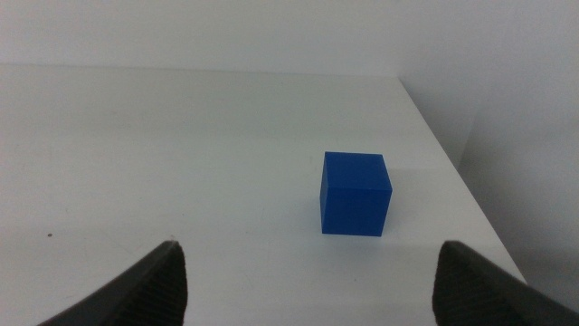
- If you want to line up with the blue cube, is it a left or a right move?
A) right
B) left
- A
- gripper pushed 100 mm where it points... still short of the blue cube?
A) No
B) Yes
- B
